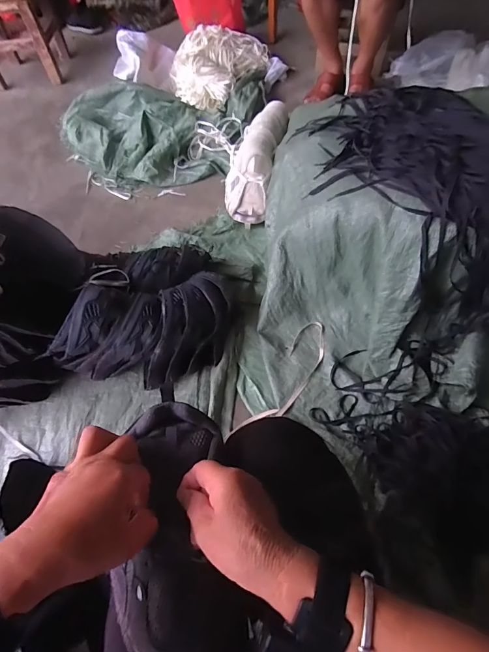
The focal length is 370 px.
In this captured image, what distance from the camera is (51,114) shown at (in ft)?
5.17

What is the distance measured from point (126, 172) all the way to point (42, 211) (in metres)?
0.32

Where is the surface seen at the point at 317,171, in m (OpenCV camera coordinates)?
(0.164, -0.345, 0.828)

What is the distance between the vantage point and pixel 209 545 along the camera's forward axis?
285 mm

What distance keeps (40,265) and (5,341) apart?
0.627 feet

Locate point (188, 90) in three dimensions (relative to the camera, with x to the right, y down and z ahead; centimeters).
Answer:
(-23.2, -96.5, 152.1)

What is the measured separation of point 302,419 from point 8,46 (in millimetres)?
2141

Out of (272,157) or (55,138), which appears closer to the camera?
(272,157)

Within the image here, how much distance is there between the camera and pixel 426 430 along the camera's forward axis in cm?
73.9

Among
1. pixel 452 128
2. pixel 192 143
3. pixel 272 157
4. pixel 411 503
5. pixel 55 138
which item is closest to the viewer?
pixel 411 503

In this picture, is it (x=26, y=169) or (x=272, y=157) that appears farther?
(x=26, y=169)

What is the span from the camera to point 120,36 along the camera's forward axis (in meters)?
1.66

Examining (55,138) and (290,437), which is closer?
(290,437)

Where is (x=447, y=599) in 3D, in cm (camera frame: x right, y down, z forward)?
(34.5, 46.5, 63.0)

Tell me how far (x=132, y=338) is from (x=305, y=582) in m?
0.61

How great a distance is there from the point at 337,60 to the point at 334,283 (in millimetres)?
1031

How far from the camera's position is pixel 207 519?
297 millimetres

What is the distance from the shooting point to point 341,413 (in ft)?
2.72

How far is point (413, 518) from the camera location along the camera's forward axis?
67.9cm

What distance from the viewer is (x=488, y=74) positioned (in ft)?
4.12

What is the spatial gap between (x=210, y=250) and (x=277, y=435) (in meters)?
0.74

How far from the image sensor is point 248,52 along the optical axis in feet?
5.16

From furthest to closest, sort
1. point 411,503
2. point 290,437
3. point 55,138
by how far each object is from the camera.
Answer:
point 55,138 > point 411,503 > point 290,437
